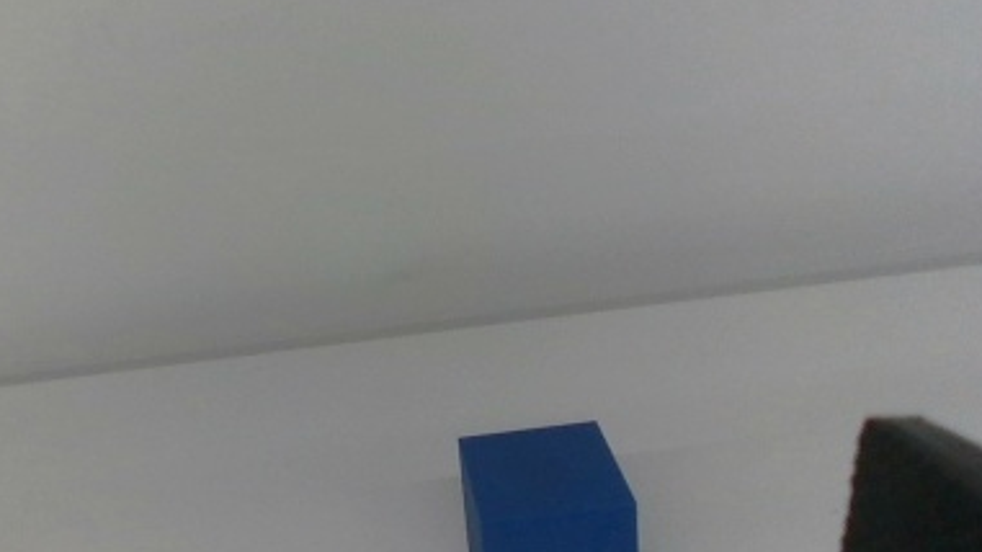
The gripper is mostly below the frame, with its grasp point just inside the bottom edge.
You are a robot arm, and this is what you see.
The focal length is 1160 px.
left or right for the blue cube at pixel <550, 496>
Right for the blue cube at pixel <550, 496>.

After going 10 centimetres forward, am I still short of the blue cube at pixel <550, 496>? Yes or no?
Yes

